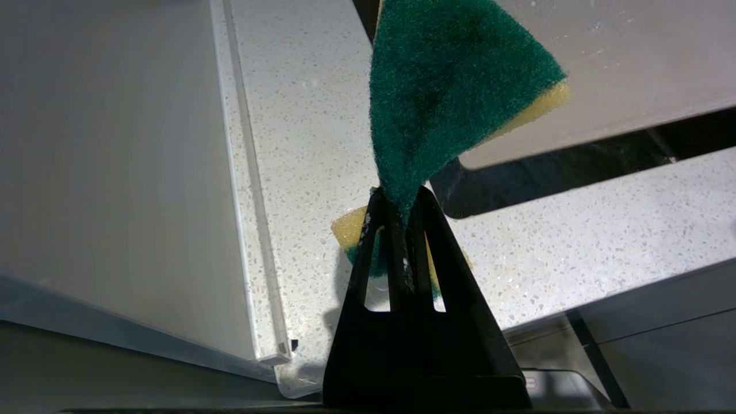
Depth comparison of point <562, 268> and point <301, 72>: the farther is point <301, 72>.
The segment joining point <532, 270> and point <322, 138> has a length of 23.5 cm.
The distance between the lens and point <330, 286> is 30.7 cm.
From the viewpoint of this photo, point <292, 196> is 34.8 cm away.
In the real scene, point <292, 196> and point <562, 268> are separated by 24.8 cm, point to point.
